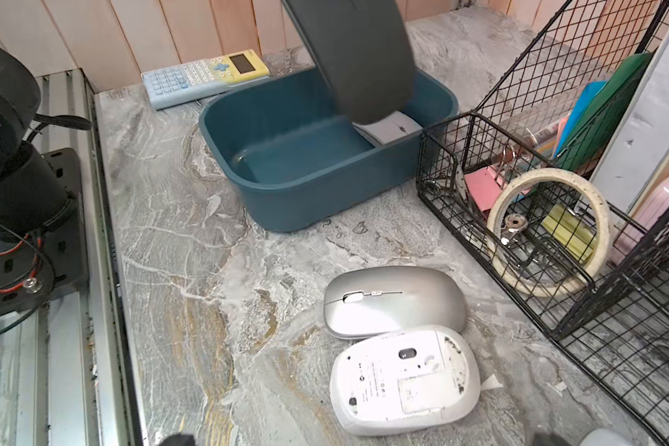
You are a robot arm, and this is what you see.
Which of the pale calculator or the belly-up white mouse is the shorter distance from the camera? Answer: The belly-up white mouse
